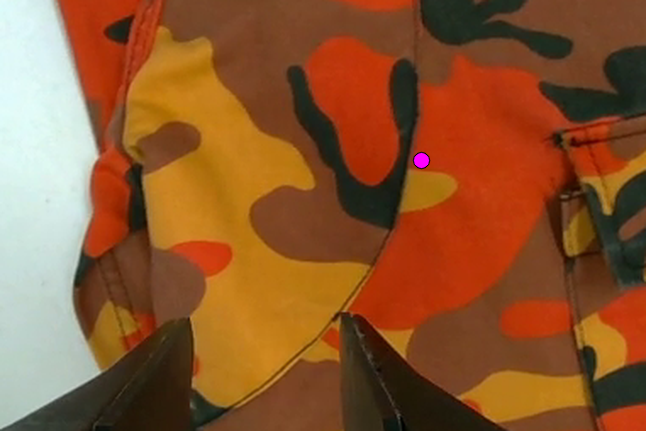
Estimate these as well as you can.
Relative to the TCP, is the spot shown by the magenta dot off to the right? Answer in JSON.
{"value": true}
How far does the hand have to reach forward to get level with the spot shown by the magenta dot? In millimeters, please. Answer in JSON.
{"value_mm": 105}
